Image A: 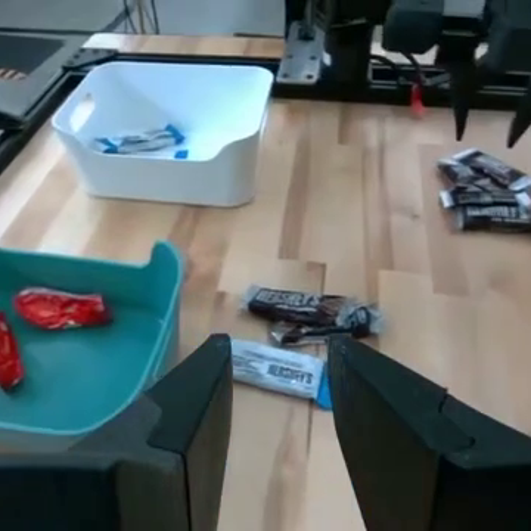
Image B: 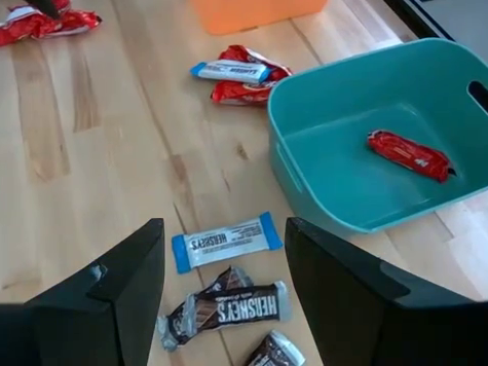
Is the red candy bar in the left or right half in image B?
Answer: Right.
